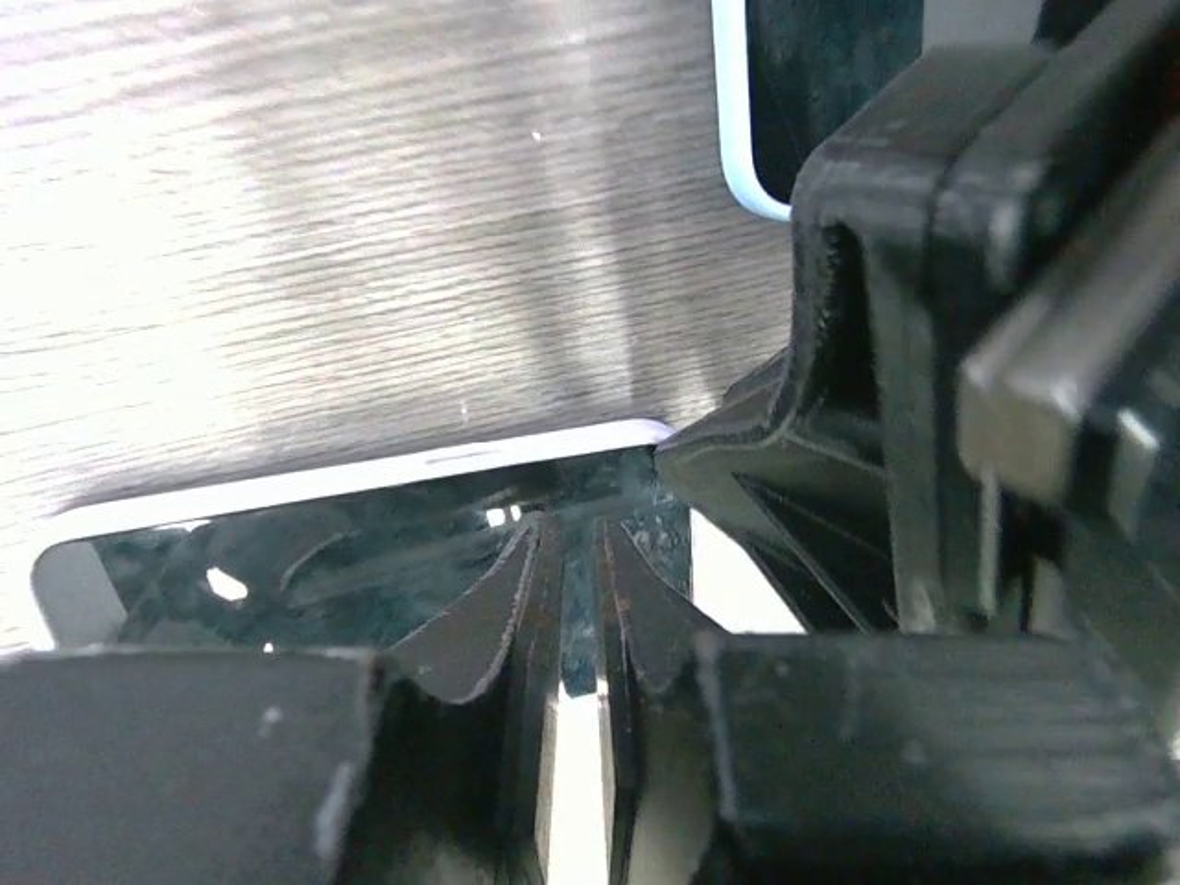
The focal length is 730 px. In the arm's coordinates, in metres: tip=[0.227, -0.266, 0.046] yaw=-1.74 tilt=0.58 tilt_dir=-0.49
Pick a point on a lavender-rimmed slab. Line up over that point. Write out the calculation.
Lavender-rimmed slab: at (279, 555)
Where the gripper would land: (552, 482)
Offset right in the image: about -0.065 m
Offset up in the image: about -0.012 m
Image right, in the arm's axes = (cos(yaw), sin(yaw)) = (cos(-1.74), sin(-1.74)) = (-0.168, -0.986)
Image up, in the arm's axes = (-sin(yaw), cos(yaw)) = (0.986, -0.168)
Move = offset right * image right + offset up * image up = -0.065 * (-0.168, -0.986) + (-0.012) * (0.986, -0.168) = (-0.001, 0.066) m
Goal = tip + move = (0.227, -0.266) + (-0.001, 0.066) = (0.226, -0.200) m
Distance to move = sqrt((-0.001)^2 + 0.066^2) = 0.066 m
Lined up already (within 0.02 m)? 0.066 >= 0.02, so no
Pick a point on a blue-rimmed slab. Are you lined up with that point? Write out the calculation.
Blue-rimmed slab: at (766, 76)
Where the gripper would land: (552, 482)
Offset right in the image: about 0.042 m
Offset up in the image: about 0.089 m
Image right, in the arm's axes = (cos(yaw), sin(yaw)) = (cos(-1.74), sin(-1.74)) = (-0.168, -0.986)
Image up, in the arm's axes = (-sin(yaw), cos(yaw)) = (0.986, -0.168)
Move = offset right * image right + offset up * image up = 0.042 * (-0.168, -0.986) + 0.089 * (0.986, -0.168) = (0.081, -0.056) m
Goal = tip + move = (0.227, -0.266) + (0.081, -0.056) = (0.308, -0.322) m
Distance to move = sqrt(0.081^2 + (-0.056)^2) = 0.098 m
Lined up (within 0.02 m)? 0.098 >= 0.02, so no
